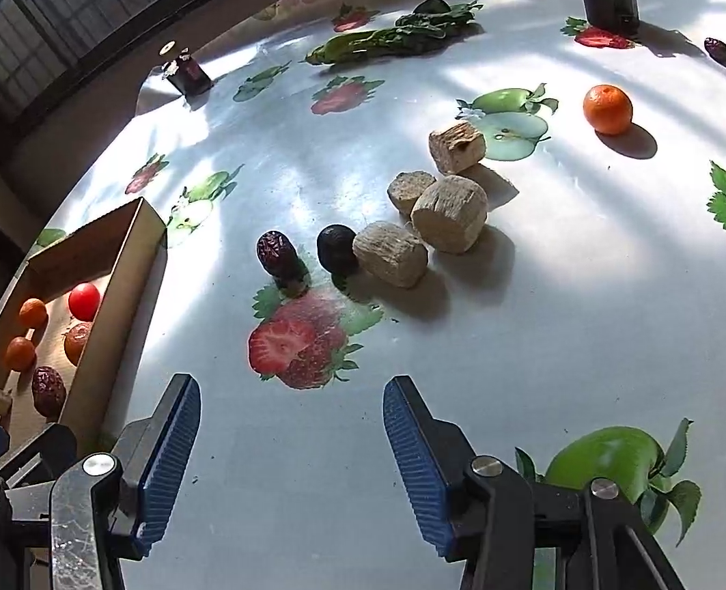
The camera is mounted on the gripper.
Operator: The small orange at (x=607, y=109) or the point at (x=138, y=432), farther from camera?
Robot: the small orange at (x=607, y=109)
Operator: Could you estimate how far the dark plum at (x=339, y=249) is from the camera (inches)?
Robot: approx. 8.5 in
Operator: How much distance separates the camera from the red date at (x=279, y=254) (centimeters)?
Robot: approx. 23.3 cm
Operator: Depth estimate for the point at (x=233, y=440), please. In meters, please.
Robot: approx. 0.188 m
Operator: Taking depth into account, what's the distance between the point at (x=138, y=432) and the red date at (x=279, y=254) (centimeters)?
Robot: approx. 16.2 cm
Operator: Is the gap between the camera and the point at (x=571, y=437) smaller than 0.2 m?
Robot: yep
